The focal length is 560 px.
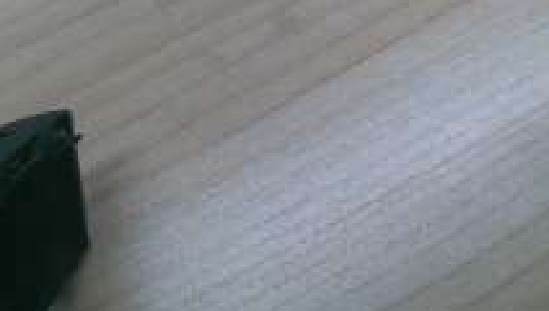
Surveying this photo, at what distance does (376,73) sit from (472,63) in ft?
0.063

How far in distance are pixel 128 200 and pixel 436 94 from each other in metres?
0.061

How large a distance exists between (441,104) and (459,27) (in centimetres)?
1.9

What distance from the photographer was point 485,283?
0.310ft

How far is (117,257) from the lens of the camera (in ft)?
0.326

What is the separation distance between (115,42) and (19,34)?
2.0 centimetres

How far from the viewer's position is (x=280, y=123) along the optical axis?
106 mm

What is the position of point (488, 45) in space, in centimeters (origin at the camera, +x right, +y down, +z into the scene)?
(4.3, -2.2, 11.0)

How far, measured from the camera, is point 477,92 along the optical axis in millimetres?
107

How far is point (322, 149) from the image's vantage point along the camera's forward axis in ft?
0.342

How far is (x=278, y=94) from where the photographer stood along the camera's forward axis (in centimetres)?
10.9

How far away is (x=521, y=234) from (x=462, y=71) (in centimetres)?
3.3

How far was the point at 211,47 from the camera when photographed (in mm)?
113

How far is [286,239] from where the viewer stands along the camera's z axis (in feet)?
0.324

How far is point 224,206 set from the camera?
4.00 inches

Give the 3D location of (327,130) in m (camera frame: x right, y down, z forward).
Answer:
(0.010, -0.005, 0.105)

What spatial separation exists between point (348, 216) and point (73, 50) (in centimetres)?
6.4

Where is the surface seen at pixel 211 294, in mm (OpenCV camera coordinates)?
(-10, 23, 96)
